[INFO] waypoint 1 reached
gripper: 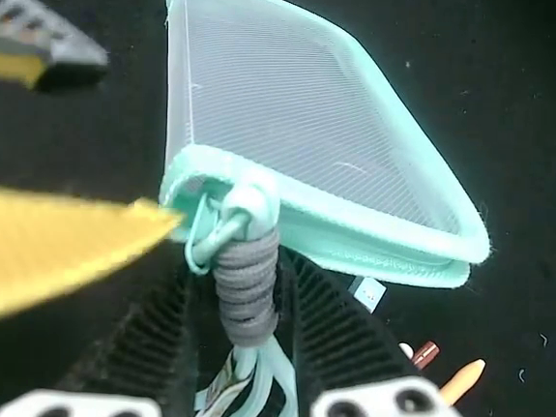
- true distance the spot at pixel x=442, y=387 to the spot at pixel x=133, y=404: 27.0 cm.
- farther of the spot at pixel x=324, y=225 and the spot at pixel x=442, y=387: The spot at pixel x=442, y=387.
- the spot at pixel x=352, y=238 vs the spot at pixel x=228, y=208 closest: The spot at pixel x=228, y=208.
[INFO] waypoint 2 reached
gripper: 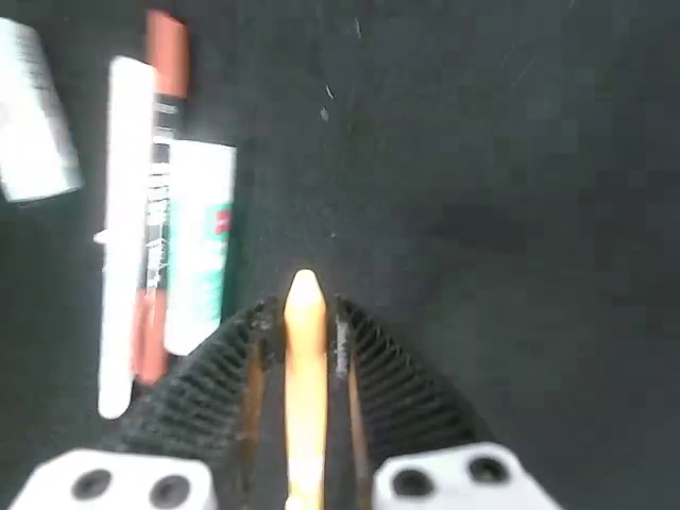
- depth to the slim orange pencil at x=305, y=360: 13.5 cm.
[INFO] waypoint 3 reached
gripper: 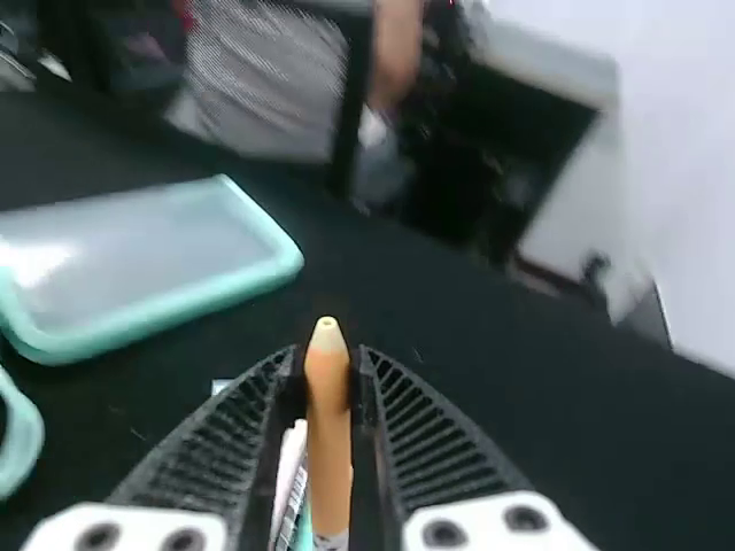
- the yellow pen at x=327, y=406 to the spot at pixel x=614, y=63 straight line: 162.0 cm.
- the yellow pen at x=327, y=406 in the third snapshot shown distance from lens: 13.0 cm.
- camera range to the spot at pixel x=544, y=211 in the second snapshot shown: 20.5 cm.
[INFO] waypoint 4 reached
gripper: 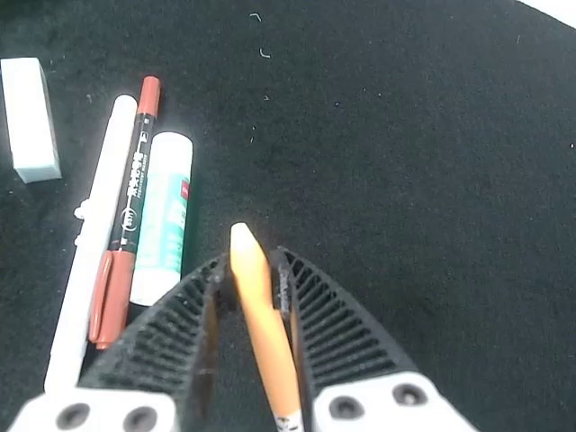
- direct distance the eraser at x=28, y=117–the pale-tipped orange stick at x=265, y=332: 14.4 cm.
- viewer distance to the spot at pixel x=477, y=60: 31.4 cm.
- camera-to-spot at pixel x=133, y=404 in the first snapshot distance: 7.5 cm.
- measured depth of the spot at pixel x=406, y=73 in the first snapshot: 32.2 cm.
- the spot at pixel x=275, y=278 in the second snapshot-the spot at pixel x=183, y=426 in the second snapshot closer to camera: The spot at pixel x=183, y=426 in the second snapshot.
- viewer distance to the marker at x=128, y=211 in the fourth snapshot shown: 18.2 cm.
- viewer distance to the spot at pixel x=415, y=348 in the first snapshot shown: 29.3 cm.
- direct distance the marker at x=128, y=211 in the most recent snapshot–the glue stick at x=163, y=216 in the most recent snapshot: 1.7 cm.
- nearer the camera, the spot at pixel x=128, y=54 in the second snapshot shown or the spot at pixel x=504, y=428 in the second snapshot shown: The spot at pixel x=128, y=54 in the second snapshot shown.
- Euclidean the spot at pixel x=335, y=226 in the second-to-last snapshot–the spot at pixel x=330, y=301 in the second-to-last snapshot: 9.4 cm.
